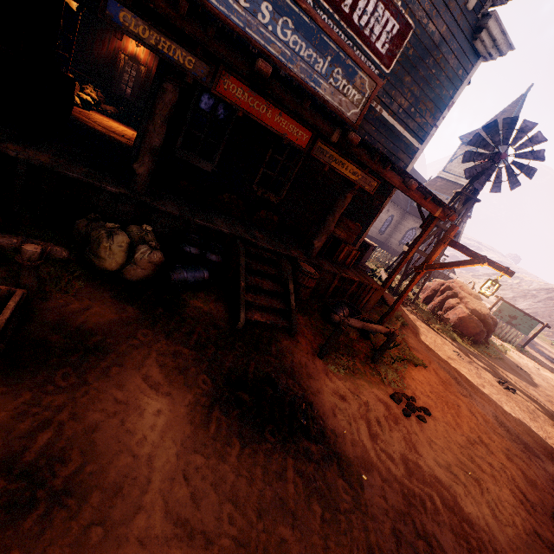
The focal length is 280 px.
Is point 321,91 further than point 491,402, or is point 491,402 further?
point 491,402

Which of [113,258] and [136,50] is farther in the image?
[136,50]

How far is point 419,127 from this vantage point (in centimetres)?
814

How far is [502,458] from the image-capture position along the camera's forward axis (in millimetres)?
5336

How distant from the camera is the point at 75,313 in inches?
130

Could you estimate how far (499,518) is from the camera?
389cm

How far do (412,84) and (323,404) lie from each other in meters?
8.27

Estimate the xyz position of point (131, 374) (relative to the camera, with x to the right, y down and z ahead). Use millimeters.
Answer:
(-1568, 1047, 2979)

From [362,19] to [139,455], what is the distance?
8744 millimetres

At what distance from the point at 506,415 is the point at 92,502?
9.33 meters

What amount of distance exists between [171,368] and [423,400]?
205 inches

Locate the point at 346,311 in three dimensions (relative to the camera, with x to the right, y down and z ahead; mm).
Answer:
(1740, 854, 6918)

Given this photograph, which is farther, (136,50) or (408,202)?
(408,202)

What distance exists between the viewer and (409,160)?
8.62 metres

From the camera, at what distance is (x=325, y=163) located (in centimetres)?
550

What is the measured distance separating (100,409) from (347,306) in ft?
20.7

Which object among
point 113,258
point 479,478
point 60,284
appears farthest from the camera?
point 479,478

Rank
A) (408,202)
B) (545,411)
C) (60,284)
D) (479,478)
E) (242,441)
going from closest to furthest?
1. (242,441)
2. (60,284)
3. (479,478)
4. (545,411)
5. (408,202)

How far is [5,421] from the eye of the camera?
2125 mm

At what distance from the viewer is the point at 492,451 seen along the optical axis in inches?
212

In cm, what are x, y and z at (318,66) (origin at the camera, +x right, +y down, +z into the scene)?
(67, -346, 455)

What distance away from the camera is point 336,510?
2816 millimetres

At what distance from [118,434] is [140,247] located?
2.79 metres
